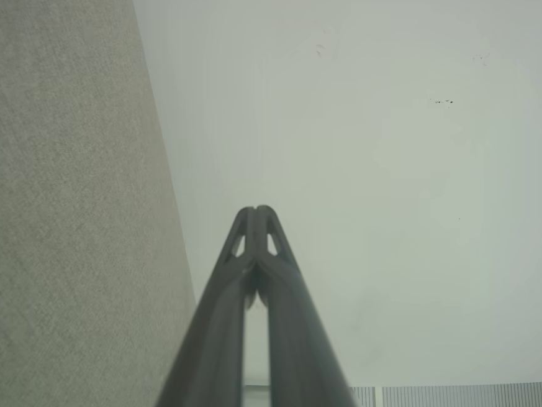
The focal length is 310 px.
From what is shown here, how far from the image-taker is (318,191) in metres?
0.70

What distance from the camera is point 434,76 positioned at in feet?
1.85

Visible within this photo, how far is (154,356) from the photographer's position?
35.1 cm

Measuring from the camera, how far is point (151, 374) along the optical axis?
0.34 metres

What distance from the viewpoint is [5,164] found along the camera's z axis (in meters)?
0.16

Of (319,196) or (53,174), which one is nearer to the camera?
(53,174)

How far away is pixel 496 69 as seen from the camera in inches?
21.90

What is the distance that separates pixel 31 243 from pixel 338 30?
1.770ft

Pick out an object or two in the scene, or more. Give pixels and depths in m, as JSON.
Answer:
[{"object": "wall", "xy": [401, 166], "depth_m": 0.671}]

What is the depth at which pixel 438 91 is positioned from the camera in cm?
57.9

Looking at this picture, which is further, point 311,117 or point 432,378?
point 432,378

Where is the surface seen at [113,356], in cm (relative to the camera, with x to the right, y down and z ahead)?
(-13.7, 13.4, 26.4)

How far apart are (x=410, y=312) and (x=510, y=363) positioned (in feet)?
1.61

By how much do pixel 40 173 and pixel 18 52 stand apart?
6.9 centimetres

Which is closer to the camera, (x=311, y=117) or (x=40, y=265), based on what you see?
(x=40, y=265)

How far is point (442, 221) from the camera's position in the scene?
29.61 inches

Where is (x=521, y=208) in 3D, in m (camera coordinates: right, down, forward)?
(0.613, 0.012, 0.729)

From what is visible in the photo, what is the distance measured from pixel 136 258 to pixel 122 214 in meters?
0.05
